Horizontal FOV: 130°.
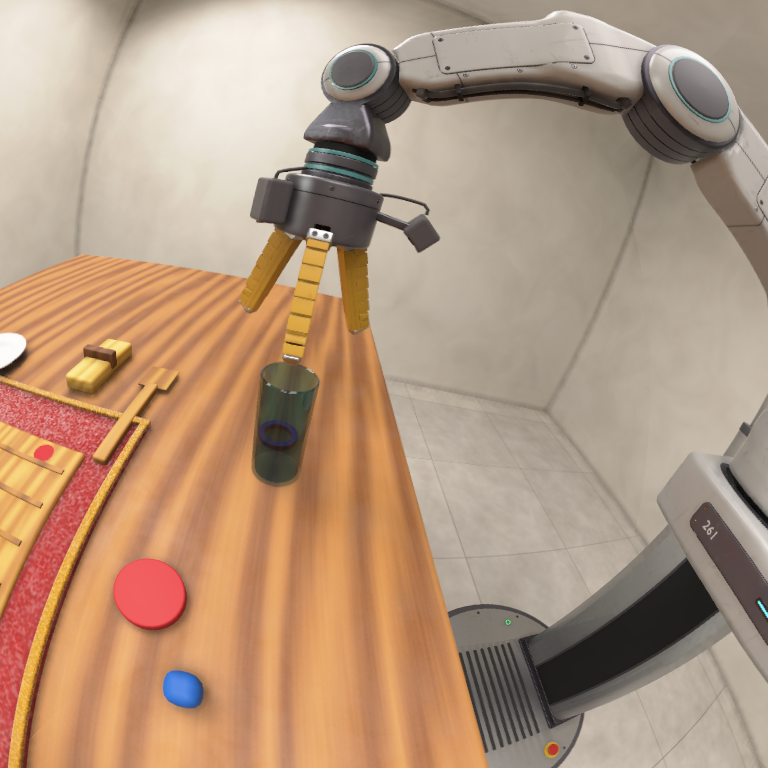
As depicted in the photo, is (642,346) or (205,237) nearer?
(205,237)

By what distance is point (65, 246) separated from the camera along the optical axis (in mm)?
1387

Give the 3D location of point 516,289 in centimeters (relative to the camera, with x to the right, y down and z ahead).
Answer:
(91.2, -65.0, 215.2)

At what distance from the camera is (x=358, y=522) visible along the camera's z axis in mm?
317

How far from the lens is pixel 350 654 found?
0.644 feet

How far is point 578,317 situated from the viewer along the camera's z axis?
2323 millimetres

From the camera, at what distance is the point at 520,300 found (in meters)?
2.197

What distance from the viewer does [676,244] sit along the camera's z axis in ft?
5.112

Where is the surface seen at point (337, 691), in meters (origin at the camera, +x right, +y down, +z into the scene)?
(-0.033, 0.215, 0.167)

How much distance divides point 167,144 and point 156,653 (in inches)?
90.83

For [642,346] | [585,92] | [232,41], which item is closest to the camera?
[585,92]

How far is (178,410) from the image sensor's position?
1.199 ft

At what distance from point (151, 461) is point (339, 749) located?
30.8 centimetres

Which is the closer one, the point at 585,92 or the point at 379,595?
the point at 585,92

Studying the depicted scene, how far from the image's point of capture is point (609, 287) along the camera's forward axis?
2194 millimetres

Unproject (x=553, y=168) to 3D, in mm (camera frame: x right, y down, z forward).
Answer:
(1119, -1422, 1728)

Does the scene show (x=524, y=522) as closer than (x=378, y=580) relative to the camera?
No

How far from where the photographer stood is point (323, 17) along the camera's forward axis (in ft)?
3.606

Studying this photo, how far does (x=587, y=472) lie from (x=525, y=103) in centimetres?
253.0

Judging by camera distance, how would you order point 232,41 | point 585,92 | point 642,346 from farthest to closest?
1. point 642,346
2. point 232,41
3. point 585,92

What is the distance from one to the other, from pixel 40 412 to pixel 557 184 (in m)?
2.585

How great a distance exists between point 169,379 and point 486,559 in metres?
1.320

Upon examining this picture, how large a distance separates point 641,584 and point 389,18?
266.0 centimetres
